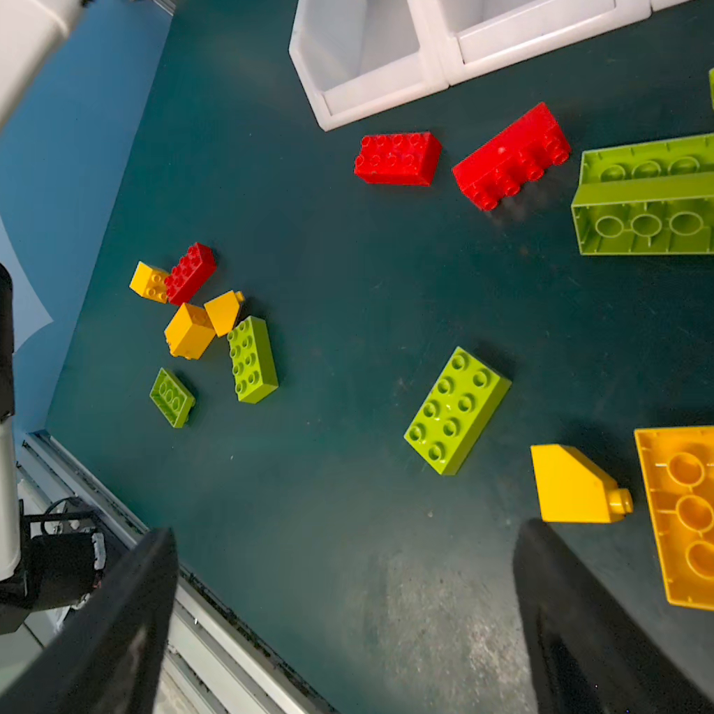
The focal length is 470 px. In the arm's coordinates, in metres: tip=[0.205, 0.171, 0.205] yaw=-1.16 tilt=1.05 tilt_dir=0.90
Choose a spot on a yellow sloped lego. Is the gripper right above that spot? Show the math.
Yellow sloped lego: at (572, 485)
Going straight down, the gripper lands at: (588, 540)
Error right in the image ≈ 0.006 m (as if seen from straight overhead; perspective puts the point's pixel left of the landing spot)
Error up in the image ≈ 0.023 m
Image right, in the arm's axes = (cos(yaw), sin(yaw)) = (cos(-1.16), sin(-1.16)) = (0.399, -0.917)
Image up, in the arm's axes = (-sin(yaw), cos(yaw)) = (0.917, 0.399)
Move = error right · image right + error up · image up = 0.006 · (0.399, -0.917) + 0.023 · (0.917, 0.399) = (0.023, 0.004) m
Goal = tip + move = (0.205, 0.171) + (0.023, 0.004) = (0.228, 0.175) m
Length of the move = √(0.023² + 0.004²) = 0.023 m
Lined up (within 0.02 m)? 0.023 ≥ 0.02, so no
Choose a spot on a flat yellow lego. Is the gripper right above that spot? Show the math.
Flat yellow lego: at (699, 521)
Going straight down, the gripper lands at: (588, 540)
Error right in the image ≈ 0.048 m
Error up in the image ≈ 0.008 m
Image right, in the arm's axes = (cos(yaw), sin(yaw)) = (cos(-1.16), sin(-1.16)) = (0.399, -0.917)
Image up, in the arm's axes = (-sin(yaw), cos(yaw)) = (0.917, 0.399)
Move = error right · image right + error up · image up = 0.048 · (0.399, -0.917) + 0.008 · (0.917, 0.399) = (0.026, -0.041) m
Goal = tip + move = (0.205, 0.171) + (0.026, -0.041) = (0.231, 0.130) m
Length of the move = √(0.026² + (-0.041)²) = 0.049 m
Lined up (within 0.02 m)? 0.049 ≥ 0.02, so no
